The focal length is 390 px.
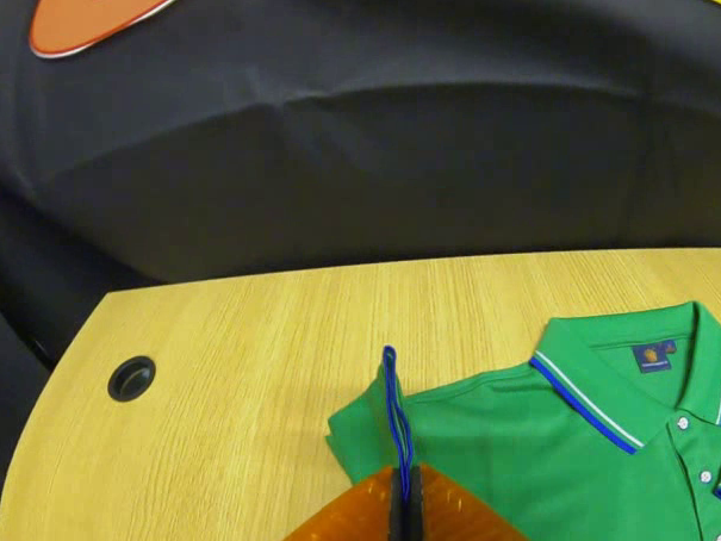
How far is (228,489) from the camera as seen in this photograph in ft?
0.613

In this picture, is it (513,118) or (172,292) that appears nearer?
(513,118)

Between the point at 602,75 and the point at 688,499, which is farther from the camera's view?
the point at 602,75

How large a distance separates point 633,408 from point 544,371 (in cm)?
6.6

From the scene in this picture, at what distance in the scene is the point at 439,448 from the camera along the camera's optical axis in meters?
0.189

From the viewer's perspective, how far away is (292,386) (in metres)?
0.252

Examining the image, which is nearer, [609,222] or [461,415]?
[461,415]

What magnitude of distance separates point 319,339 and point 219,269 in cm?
17.2

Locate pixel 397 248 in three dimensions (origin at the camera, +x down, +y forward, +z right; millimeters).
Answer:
(-24, 362, 35)

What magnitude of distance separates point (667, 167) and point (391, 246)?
0.290m

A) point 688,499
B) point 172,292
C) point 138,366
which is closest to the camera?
point 688,499

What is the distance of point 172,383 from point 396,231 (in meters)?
0.247

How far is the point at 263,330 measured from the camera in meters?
0.307

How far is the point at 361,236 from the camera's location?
1.173ft

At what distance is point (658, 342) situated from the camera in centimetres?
21.3

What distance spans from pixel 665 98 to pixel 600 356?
269 mm

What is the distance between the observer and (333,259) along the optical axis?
0.376 m

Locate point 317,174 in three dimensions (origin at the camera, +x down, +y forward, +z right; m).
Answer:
(-0.095, 0.321, -0.039)

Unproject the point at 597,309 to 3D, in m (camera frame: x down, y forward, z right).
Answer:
(0.031, 0.263, 0.190)

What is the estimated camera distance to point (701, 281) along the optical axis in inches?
10.28

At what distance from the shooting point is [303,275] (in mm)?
367

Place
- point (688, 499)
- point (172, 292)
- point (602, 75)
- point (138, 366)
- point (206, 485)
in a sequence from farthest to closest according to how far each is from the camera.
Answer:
point (172, 292), point (138, 366), point (602, 75), point (206, 485), point (688, 499)

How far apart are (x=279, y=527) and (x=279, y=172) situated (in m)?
0.302
